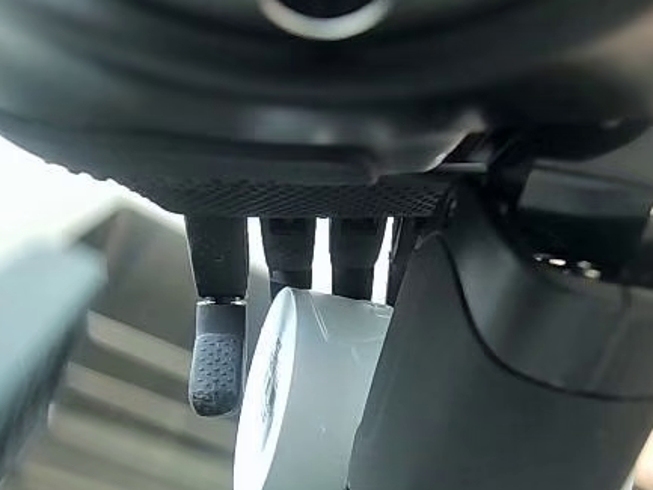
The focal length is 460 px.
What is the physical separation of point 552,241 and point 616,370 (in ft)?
0.06

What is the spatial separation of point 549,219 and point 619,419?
26 millimetres

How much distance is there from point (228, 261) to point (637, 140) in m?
0.11

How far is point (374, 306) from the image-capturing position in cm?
12.9

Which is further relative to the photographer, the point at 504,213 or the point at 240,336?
the point at 240,336

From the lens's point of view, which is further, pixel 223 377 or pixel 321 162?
pixel 223 377

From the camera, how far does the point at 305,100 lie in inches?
2.11

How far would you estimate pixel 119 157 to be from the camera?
62 mm

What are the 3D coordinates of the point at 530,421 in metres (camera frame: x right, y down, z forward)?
(0.025, 0.022, 0.055)

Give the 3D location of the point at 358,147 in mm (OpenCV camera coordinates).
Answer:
(4, -12, 58)

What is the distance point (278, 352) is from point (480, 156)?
78mm

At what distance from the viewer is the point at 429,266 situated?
0.06 meters

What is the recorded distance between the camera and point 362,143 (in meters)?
0.06

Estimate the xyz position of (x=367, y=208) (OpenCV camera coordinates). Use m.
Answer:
(0.008, -0.007, 0.089)

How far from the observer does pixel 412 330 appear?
6.5 centimetres

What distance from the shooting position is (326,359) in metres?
0.11

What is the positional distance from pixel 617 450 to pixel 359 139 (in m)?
0.05

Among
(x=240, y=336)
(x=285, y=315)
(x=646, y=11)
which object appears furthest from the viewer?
(x=240, y=336)

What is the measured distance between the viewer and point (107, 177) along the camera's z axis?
68mm

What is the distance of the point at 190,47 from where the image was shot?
50 millimetres

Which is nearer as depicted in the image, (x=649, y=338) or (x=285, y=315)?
(x=649, y=338)

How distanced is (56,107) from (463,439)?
0.07 m

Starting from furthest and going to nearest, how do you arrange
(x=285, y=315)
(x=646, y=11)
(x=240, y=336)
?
(x=240, y=336) → (x=285, y=315) → (x=646, y=11)
